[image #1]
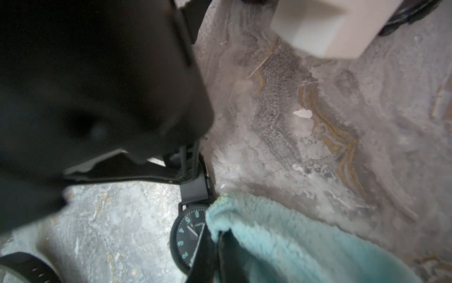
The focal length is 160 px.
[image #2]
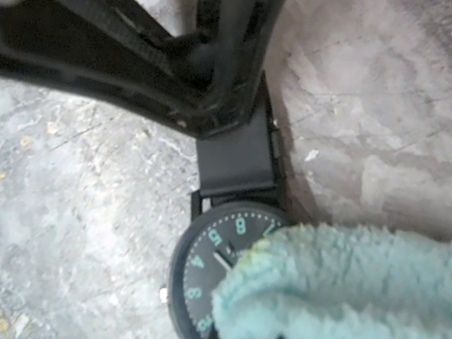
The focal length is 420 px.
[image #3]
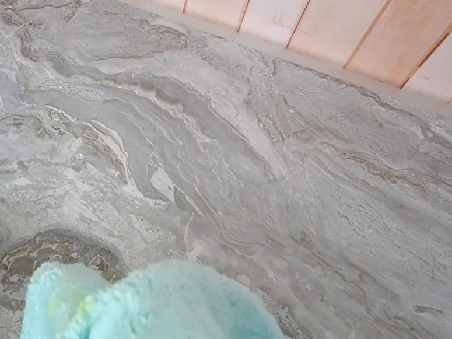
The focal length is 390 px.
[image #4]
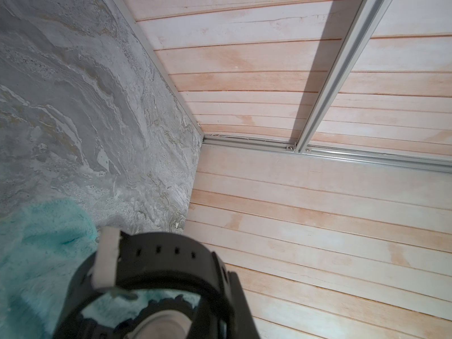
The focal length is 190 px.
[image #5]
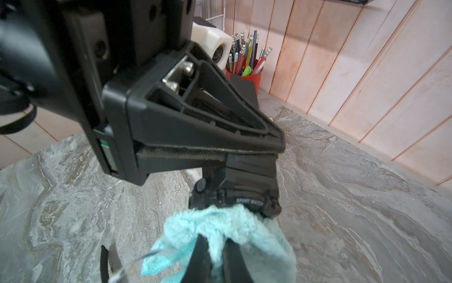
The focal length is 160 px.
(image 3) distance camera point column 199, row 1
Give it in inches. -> 21.4 inches.
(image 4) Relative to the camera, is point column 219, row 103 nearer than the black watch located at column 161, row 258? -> No
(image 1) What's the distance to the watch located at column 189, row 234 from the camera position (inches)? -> I'd say 4.5 inches.
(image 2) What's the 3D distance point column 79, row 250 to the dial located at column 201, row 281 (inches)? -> I'd say 1.6 inches.
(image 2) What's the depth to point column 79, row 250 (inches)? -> 5.2 inches, roughly.
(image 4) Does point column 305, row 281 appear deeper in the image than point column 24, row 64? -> Yes
